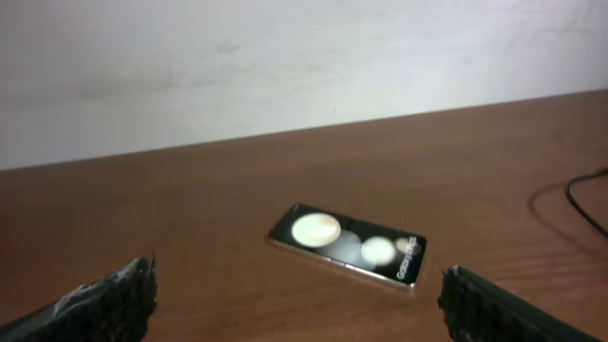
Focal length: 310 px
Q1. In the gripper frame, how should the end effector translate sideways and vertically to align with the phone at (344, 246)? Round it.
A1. Shift 0.04 m right and 0.15 m down.

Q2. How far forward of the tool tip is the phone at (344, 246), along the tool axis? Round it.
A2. Close to 0.19 m.

